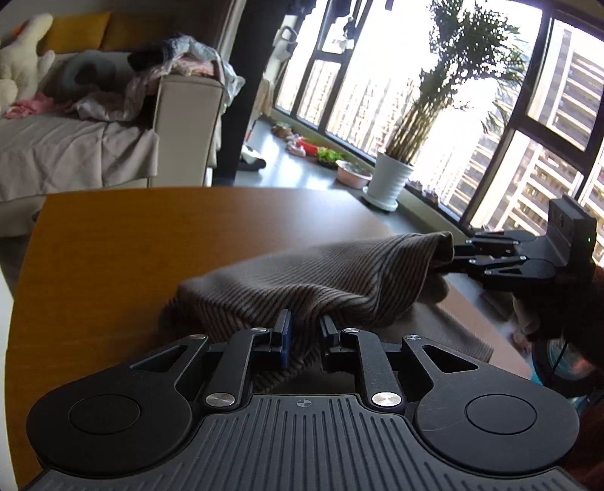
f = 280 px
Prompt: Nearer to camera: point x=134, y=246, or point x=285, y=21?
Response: point x=134, y=246

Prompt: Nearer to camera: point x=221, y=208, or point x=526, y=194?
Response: point x=221, y=208

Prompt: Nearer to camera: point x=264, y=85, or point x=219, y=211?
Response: point x=219, y=211

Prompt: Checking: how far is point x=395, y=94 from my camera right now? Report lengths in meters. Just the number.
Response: 2.29

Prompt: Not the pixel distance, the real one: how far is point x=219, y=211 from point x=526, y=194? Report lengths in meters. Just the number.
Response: 2.08

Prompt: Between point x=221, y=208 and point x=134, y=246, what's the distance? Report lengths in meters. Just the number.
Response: 0.15

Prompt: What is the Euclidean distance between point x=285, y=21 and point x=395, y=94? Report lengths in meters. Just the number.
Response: 2.42

